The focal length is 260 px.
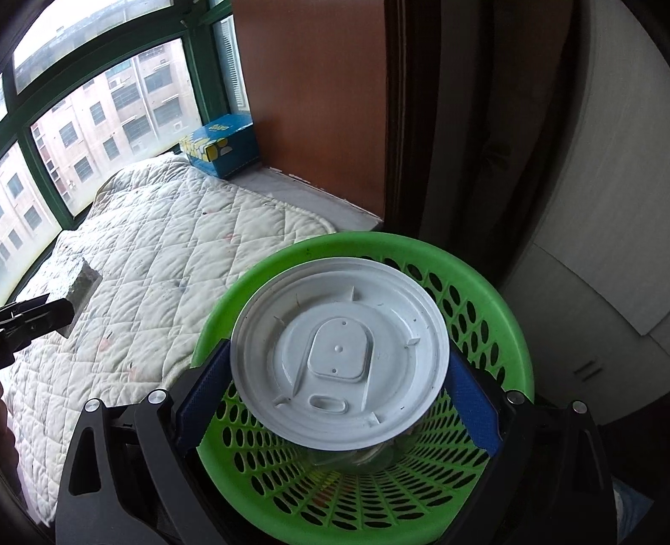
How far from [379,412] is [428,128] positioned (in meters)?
0.311

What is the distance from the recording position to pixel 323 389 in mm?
104

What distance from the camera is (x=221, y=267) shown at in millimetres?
313

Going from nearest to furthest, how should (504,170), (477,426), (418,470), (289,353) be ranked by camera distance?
(477,426)
(289,353)
(418,470)
(504,170)

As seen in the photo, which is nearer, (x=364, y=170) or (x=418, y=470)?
(x=418, y=470)

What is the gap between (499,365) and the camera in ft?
0.593

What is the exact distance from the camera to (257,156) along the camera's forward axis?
1.664 ft

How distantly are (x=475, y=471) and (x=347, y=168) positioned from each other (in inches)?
14.28

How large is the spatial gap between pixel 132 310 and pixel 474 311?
16.45 inches

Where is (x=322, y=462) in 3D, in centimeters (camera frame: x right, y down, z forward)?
(-1.6, 24.4, 27.3)

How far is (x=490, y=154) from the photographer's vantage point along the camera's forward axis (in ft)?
1.417

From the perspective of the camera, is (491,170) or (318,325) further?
(491,170)

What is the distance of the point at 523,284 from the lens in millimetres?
465

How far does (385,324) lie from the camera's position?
121mm

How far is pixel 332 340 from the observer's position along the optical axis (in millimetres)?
117

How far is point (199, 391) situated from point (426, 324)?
0.097m

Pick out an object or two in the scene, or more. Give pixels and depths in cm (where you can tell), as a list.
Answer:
- open basket [495,306]: 19.1 cm
- styrofoam [75,280]
- white plastic cup lid [338,361]: 11.1 cm

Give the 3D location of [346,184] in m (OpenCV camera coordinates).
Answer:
(0.016, -0.125, 0.361)
